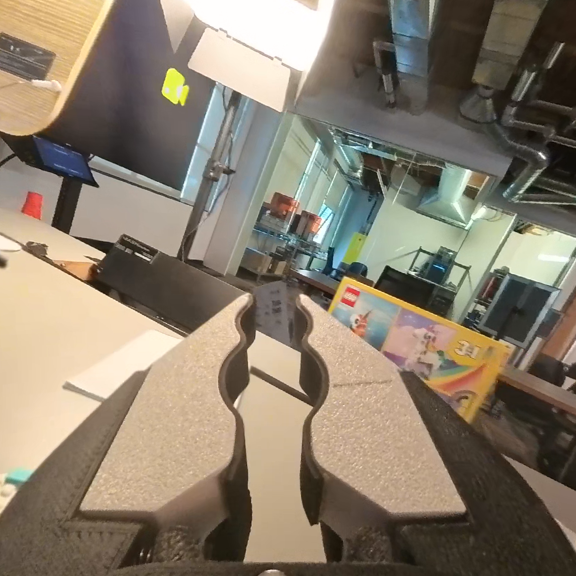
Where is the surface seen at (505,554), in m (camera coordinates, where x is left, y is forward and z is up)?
(-0.033, 0.055, -0.041)

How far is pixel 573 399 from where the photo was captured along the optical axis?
2.131 m

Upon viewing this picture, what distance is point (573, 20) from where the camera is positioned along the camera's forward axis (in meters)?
3.419

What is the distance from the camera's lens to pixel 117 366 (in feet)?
1.053

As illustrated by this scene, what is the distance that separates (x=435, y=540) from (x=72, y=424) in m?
0.244

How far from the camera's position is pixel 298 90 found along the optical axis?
0.682 metres

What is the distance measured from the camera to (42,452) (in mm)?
199

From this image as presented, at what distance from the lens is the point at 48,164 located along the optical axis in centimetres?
146.2

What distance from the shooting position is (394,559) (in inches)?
2.22

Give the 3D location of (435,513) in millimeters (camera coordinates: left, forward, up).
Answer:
(-24, 60, -38)

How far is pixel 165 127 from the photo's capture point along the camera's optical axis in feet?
6.786

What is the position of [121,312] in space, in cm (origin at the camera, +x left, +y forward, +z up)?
(20.7, 45.9, -3.3)

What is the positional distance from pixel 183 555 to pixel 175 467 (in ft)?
0.056

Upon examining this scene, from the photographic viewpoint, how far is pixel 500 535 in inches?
2.25
